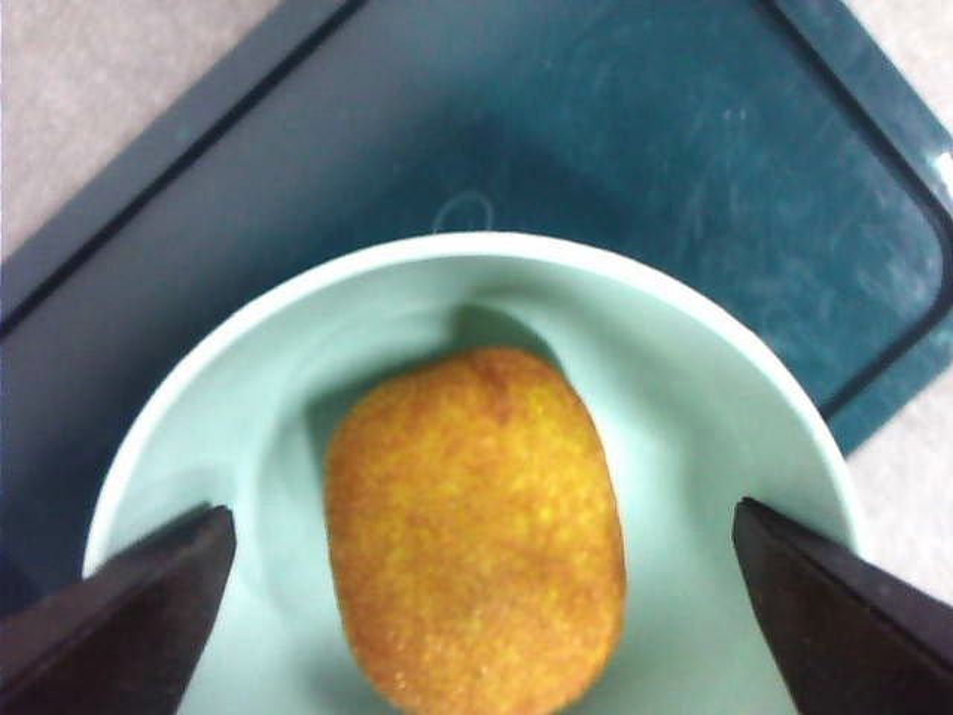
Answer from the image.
**The bowl at [706, 425] sits on which side of the fingers, left or right?**
right

**What's the approach distance from the fingertips to the bowl at [706, 425]? Write numbers in words.**
one centimetre

